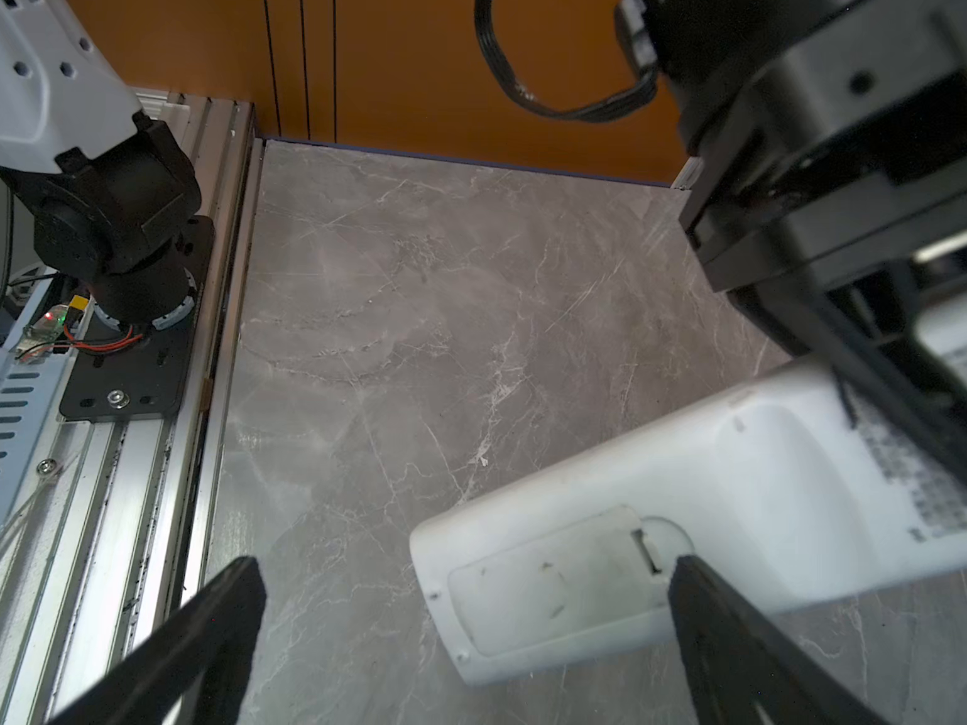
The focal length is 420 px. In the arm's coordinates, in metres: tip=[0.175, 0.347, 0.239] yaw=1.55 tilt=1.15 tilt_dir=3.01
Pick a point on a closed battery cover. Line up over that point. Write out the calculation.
Closed battery cover: at (551, 584)
Going straight down, the gripper lands at: (434, 606)
Error right in the image ≈ 0.028 m
Error up in the image ≈ 0.003 m
Image right, in the arm's axes = (cos(yaw), sin(yaw)) = (cos(1.55), sin(1.55)) = (0.021, 1.000)
Image up, in the arm's axes = (-sin(yaw), cos(yaw)) = (-1.000, 0.021)
Move = error right * image right + error up * image up = 0.028 * (0.021, 1.000) + 0.003 * (-1.000, 0.021) = (-0.002, 0.028) m
New position = tip + move = (0.175, 0.347) + (-0.002, 0.028) = (0.173, 0.375) m
Length of the move = sqrt((-0.002)^2 + 0.028^2) = 0.028 m
Lined up before the move (within 0.02 m)? 0.028 >= 0.02, so no
